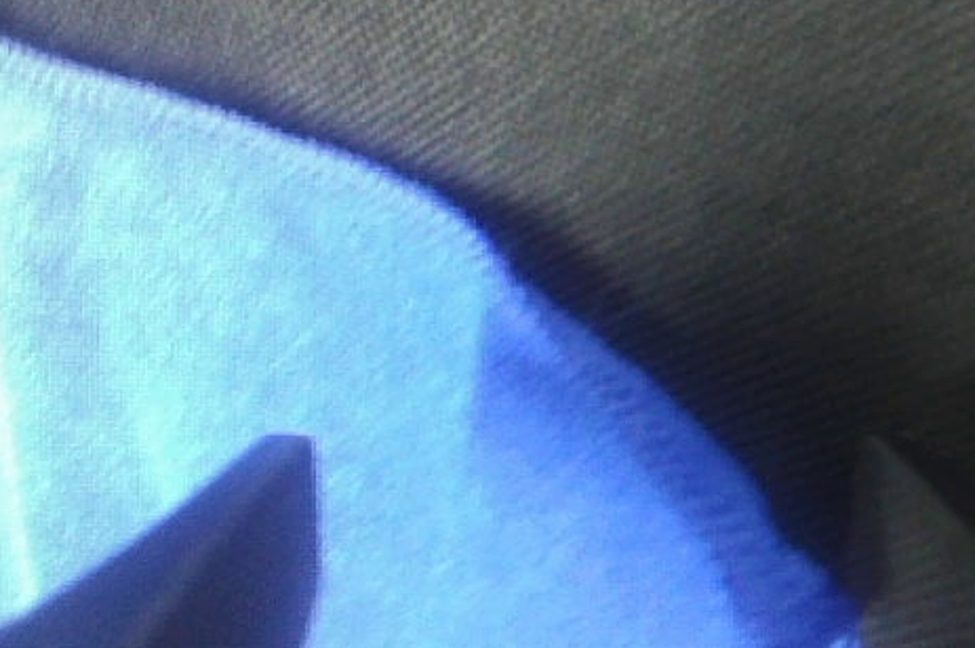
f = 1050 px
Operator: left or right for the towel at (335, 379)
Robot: left
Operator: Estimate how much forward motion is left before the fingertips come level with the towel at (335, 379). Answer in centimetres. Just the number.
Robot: 2.7
